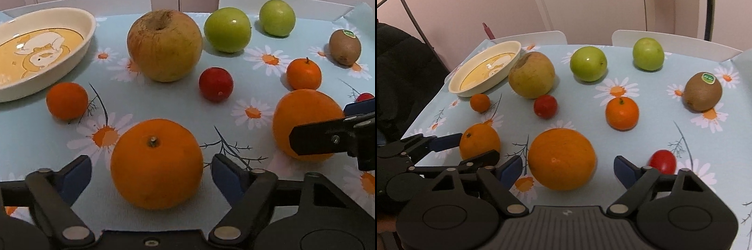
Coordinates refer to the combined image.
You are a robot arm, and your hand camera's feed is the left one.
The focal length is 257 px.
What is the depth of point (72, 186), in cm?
11.9
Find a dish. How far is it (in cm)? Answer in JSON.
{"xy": [24, 55], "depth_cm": 31.1}
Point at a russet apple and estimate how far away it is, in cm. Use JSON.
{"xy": [165, 45], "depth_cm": 21.7}
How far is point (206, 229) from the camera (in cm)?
14.5
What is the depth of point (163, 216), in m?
0.155
